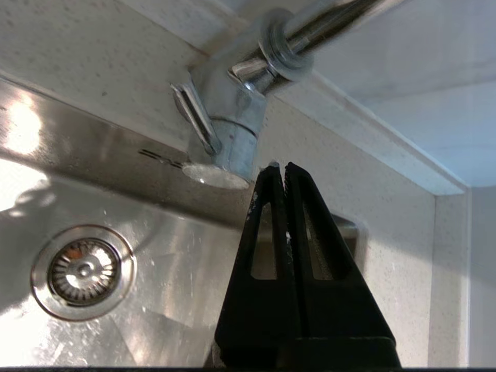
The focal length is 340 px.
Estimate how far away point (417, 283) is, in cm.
48.0
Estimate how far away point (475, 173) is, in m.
0.453
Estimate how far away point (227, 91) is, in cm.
21.5
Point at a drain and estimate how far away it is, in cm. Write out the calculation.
Pixel: (82, 273)
Edges: (82, 226), (82, 319)
Size in the image = 319 - 226 = 93 px
Real size ~ 12.2 cm
Depth = focal length * real size / size in the image = 340 * 12.2 / 93 = 44.6 cm
